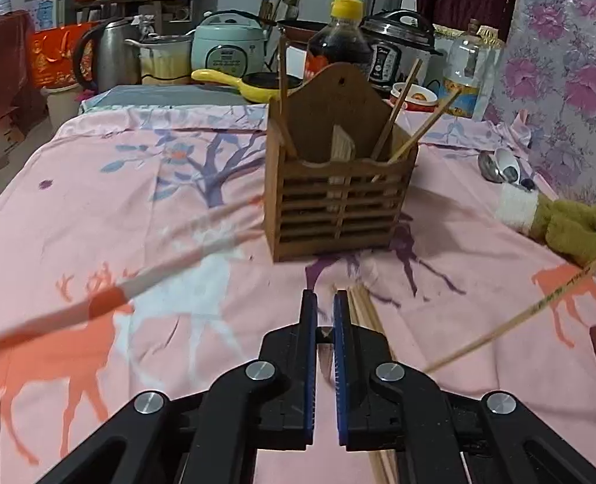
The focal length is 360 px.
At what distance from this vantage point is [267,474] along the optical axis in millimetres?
214

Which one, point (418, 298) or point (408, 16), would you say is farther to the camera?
point (408, 16)

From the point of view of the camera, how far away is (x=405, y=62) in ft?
3.056

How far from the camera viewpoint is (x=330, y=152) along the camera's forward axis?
377 mm

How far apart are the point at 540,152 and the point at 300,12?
1.955 metres

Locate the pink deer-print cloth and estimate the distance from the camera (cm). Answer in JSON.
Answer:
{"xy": [91, 176], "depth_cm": 47.0}

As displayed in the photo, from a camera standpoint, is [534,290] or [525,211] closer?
[534,290]

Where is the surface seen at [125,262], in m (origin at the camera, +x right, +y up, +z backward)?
(-0.183, -0.025, -0.349)

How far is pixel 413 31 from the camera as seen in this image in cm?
91.4

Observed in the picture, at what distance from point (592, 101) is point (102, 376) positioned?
0.854m

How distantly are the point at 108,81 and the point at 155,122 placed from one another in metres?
0.442

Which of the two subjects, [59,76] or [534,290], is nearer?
[534,290]

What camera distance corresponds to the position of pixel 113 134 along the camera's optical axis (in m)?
0.581

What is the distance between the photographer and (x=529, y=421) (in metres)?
0.052

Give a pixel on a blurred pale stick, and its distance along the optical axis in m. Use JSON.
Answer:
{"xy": [364, 308], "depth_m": 0.344}

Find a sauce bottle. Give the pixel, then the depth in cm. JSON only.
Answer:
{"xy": [337, 42], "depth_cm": 33.3}

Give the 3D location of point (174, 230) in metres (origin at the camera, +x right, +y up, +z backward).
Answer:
(-0.141, 0.011, -0.393)

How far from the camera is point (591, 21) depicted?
1.365ft

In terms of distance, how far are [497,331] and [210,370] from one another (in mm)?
282

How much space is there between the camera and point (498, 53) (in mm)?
702

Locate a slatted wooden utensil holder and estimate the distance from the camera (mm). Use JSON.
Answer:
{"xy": [342, 193], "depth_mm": 355}
